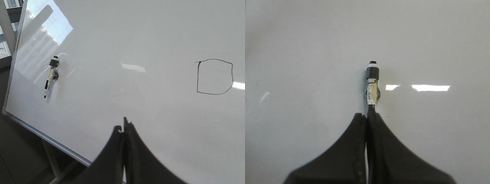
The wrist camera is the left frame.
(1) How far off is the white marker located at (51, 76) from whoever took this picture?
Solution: I'd say 0.604 m.
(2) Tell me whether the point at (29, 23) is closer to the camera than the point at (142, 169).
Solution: No.
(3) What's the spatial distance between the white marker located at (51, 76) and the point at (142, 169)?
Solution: Close to 0.586 m.
